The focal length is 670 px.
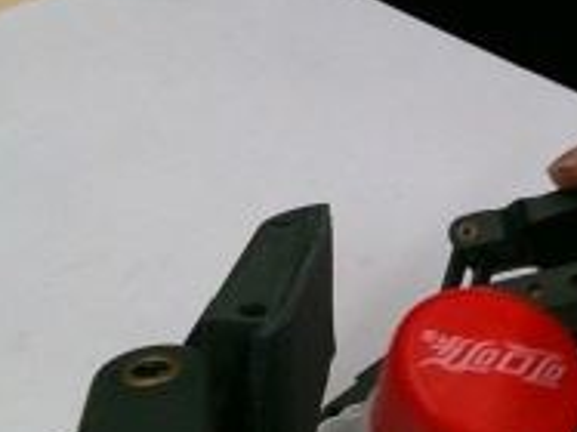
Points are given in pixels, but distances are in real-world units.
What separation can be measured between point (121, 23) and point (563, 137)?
0.317m

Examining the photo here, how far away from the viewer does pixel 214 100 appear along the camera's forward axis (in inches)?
17.72

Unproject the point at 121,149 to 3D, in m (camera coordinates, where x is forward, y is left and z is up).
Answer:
(0.412, 0.092, 0.037)

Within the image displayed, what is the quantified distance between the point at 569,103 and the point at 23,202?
367mm

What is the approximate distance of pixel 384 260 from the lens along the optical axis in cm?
36.5

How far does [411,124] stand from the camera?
1.466 ft

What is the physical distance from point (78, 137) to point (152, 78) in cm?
6.9

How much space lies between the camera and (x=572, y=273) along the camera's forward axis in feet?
0.503

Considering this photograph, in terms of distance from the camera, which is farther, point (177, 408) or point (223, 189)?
point (223, 189)

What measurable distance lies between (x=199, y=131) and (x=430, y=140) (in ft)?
0.478

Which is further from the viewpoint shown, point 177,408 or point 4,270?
point 4,270

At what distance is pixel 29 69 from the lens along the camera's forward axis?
0.458 m

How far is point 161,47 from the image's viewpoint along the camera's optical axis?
486 mm

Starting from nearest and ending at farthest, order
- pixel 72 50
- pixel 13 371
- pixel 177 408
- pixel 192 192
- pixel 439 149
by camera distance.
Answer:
pixel 177 408
pixel 13 371
pixel 192 192
pixel 439 149
pixel 72 50

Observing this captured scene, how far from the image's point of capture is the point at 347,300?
13.59 inches

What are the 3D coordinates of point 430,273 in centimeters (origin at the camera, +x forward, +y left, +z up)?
(36.0, -7.8, -3.1)

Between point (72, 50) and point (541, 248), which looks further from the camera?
point (72, 50)

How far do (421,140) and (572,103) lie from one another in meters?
0.138

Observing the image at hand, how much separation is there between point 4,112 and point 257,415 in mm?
389

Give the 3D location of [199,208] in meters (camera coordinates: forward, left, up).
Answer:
(0.384, 0.046, 0.004)

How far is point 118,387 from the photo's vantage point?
0.073 m

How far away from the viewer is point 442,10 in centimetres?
96.6

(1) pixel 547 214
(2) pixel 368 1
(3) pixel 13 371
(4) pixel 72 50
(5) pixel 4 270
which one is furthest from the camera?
(2) pixel 368 1
